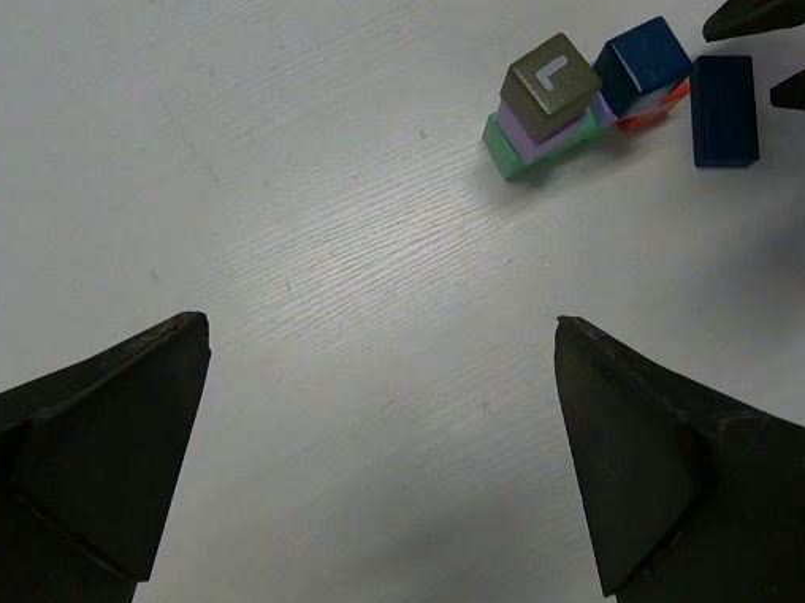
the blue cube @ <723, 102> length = 61 mm
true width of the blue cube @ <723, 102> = 33 mm
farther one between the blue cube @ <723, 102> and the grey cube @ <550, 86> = the blue cube
